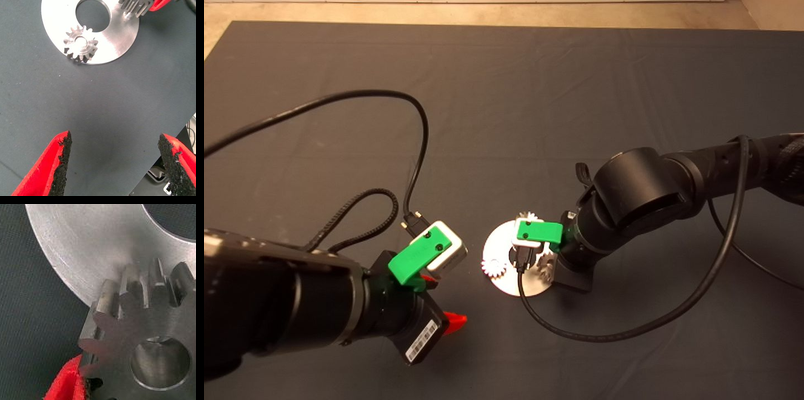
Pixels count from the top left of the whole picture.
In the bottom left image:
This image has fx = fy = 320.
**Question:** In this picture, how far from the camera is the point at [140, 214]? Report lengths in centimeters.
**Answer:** 11.7 cm

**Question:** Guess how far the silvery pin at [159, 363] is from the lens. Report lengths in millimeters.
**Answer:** 90 mm

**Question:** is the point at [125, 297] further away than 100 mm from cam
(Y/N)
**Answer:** N

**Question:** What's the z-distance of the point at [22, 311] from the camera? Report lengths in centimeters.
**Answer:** 14.5 cm

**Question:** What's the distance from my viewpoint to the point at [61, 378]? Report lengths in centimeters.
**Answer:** 8.2 cm

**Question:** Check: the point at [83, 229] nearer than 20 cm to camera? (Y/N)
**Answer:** Y

